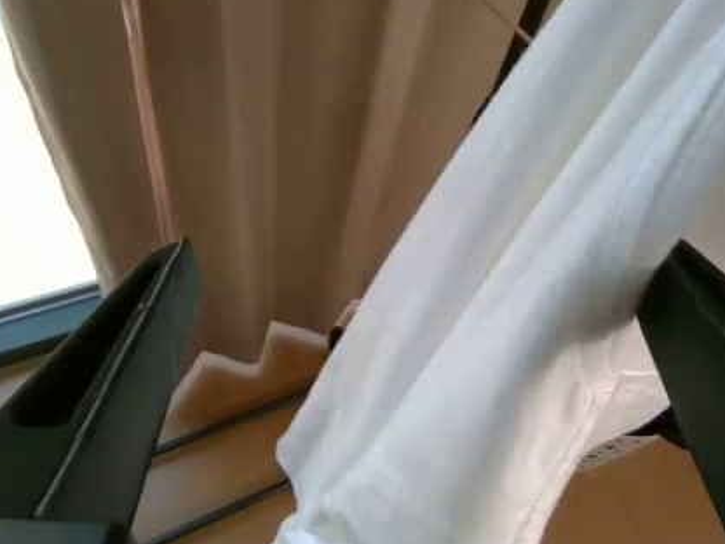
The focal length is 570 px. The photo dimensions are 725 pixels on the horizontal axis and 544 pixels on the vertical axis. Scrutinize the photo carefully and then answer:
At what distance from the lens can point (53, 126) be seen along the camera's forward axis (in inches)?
25.24

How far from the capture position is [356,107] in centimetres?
87.3

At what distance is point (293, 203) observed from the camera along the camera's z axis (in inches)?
40.95

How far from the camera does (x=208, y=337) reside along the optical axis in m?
1.25

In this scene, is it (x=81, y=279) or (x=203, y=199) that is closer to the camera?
(x=203, y=199)

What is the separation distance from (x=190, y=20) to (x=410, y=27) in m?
0.30

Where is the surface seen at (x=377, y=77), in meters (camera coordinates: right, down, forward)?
(0.022, -0.283, 0.831)

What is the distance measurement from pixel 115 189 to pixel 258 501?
0.74 m

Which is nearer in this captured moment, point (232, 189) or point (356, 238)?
point (232, 189)

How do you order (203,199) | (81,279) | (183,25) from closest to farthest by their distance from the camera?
(183,25) → (203,199) → (81,279)

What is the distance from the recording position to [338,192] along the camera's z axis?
40.58 inches

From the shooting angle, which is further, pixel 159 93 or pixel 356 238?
pixel 356 238

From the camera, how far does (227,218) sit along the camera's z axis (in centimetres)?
91.6

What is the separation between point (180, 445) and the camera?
4.023 ft

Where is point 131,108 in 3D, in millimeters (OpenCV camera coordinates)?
(-287, -203, 712)

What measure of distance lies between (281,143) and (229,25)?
26.6cm

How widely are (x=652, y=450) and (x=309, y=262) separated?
3.244 feet

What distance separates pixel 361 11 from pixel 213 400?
0.92m

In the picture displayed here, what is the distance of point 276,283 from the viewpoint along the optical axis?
4.120ft

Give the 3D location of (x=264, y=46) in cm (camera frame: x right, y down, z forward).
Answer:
(-12.3, -28.4, 71.9)

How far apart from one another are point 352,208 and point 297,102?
0.27 m

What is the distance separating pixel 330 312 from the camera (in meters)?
1.36

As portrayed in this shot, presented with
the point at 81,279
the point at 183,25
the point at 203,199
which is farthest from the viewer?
the point at 81,279
